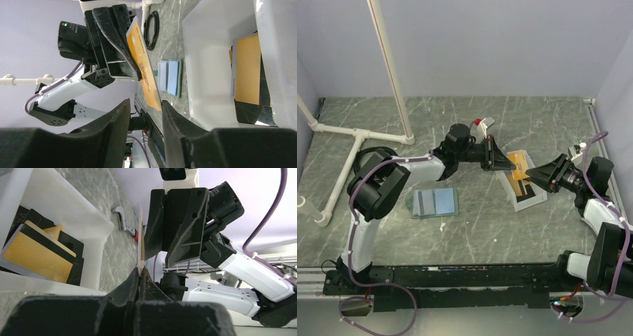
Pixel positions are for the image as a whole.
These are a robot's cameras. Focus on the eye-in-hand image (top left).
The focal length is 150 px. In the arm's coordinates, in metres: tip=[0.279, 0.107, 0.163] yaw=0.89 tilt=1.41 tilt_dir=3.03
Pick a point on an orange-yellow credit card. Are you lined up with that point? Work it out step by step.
Orange-yellow credit card: at (143, 67)
Going straight down, the gripper lands at: (252, 101)
Error right in the image ~ -0.010 m
Error up in the image ~ 0.037 m
Image right, in the arm's axes = (cos(yaw), sin(yaw)) = (cos(0.89), sin(0.89)) = (0.629, 0.777)
Image up, in the arm's axes = (-sin(yaw), cos(yaw)) = (-0.777, 0.629)
Move = error right * image right + error up * image up = -0.010 * (0.629, 0.777) + 0.037 * (-0.777, 0.629) = (-0.035, 0.016) m
New position = tip + move = (0.279, 0.107) + (-0.035, 0.016) = (0.244, 0.123) m
Length of the move = sqrt((-0.035)**2 + 0.016**2) = 0.038 m
Lined up (within 0.02 m)? 0.038 >= 0.02, so no
